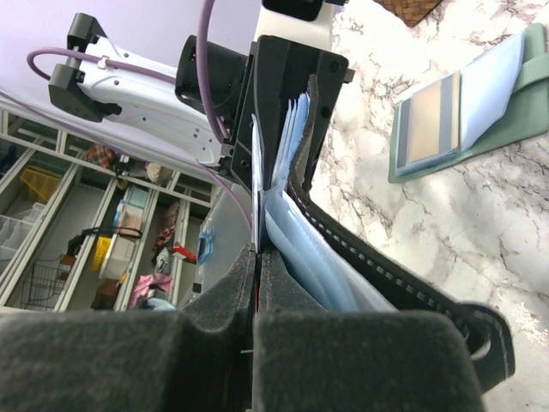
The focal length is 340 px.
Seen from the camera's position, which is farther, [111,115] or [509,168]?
[111,115]

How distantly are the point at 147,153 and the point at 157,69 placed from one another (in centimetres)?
56.4

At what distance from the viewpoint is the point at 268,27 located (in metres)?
0.239

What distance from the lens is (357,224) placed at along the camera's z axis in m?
0.421

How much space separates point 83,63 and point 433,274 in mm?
432

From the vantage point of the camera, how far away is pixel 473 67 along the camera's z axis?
1.031 feet

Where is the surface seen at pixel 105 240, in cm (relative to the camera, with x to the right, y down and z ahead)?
(-118.4, 22.3, 230.9)

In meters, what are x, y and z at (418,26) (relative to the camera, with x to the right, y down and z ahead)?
(0.182, -0.235, 0.429)

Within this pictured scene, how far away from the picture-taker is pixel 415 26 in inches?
17.12

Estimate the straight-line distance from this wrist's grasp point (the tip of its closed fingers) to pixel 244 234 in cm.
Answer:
64.3

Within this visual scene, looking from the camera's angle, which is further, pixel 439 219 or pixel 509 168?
pixel 439 219

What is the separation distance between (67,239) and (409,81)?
2566 millimetres

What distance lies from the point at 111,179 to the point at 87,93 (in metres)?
2.574

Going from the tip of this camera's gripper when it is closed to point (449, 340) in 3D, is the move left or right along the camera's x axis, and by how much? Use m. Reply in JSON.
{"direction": "right", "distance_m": 0.022}

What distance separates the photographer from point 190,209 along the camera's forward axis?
3.030m

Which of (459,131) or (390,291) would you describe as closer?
(390,291)

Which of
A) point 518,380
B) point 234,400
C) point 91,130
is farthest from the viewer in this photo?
point 91,130

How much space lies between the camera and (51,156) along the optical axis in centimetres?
255.1

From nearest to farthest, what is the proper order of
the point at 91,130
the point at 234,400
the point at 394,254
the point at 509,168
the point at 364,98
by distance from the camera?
the point at 234,400
the point at 509,168
the point at 394,254
the point at 364,98
the point at 91,130

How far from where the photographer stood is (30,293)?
2.032 metres

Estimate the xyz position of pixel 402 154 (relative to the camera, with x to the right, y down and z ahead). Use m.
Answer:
(0.134, -0.058, 0.359)

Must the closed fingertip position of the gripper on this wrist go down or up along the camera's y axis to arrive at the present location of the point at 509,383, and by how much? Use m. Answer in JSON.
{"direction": "down", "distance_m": 0.097}

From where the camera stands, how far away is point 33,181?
2.440 m

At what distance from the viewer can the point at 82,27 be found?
0.378 m

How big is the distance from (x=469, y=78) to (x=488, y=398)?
26.9 centimetres

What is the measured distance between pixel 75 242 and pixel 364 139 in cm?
237.6

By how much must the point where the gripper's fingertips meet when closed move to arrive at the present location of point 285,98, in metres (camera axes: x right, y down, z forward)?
(0.011, -0.096, 0.084)
